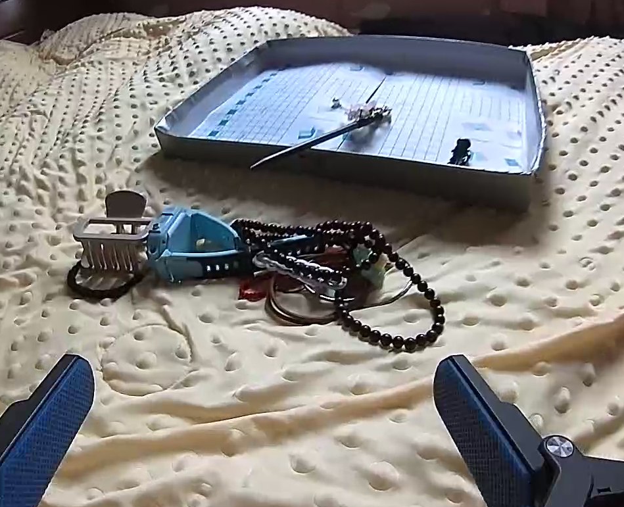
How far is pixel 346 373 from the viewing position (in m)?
0.177

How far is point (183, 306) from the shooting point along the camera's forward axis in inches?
8.84

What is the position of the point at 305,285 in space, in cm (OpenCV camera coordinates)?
(-0.4, 1.8, 23.1)

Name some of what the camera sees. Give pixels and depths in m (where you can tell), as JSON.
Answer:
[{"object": "pale yellow dotted blanket", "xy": [323, 458], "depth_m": 0.143}, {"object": "shallow grey tray", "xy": [529, 116]}]

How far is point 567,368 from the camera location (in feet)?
0.518

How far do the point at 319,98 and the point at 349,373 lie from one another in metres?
0.317

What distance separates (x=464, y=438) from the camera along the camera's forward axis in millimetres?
92

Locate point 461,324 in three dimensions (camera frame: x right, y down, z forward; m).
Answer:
(0.075, 0.035, 0.191)

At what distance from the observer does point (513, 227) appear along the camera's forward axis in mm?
251

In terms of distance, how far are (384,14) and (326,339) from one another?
117.5cm

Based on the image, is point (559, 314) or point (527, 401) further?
point (559, 314)

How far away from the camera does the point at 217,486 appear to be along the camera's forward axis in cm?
13.3

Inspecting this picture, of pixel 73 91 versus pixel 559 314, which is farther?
pixel 73 91

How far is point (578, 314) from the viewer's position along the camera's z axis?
0.180 meters

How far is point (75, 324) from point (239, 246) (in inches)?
4.48

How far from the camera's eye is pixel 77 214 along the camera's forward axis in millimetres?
305

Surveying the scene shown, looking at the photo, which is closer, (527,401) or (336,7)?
(527,401)

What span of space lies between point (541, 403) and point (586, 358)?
0.126 feet
